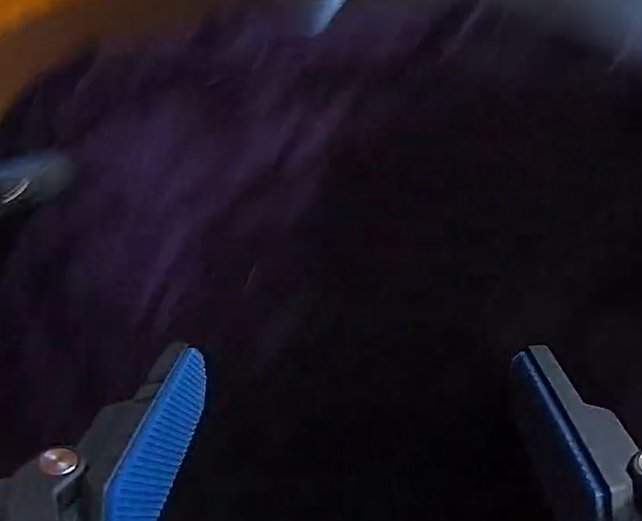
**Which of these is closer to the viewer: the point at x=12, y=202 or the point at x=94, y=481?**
The point at x=94, y=481

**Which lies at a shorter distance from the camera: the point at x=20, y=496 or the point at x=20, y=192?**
The point at x=20, y=496

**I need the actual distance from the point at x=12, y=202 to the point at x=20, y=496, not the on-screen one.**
216 millimeters

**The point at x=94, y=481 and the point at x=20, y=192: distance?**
212 millimeters

